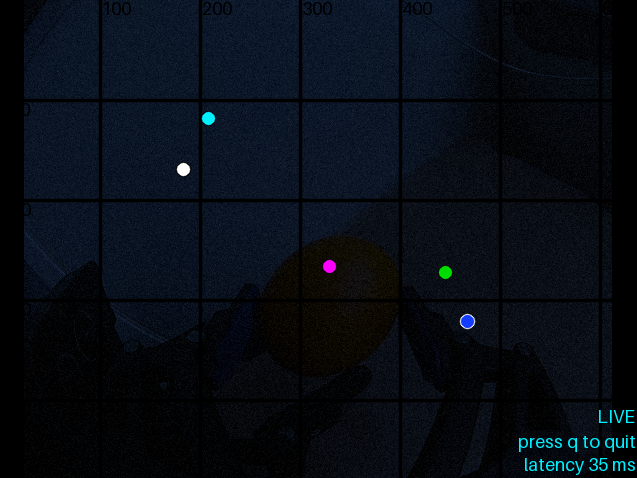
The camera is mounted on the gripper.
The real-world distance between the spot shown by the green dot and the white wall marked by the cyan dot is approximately 20.2 centimeters.
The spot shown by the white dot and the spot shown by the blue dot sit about 22.3 centimeters from each other.
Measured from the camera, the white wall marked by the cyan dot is 14.0 centimeters away.
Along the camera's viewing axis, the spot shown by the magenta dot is 9.6 centimeters out.
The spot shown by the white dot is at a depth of 15.2 centimeters.
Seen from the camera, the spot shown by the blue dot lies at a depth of 12.4 centimeters.
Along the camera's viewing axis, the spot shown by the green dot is 15.3 centimeters out.
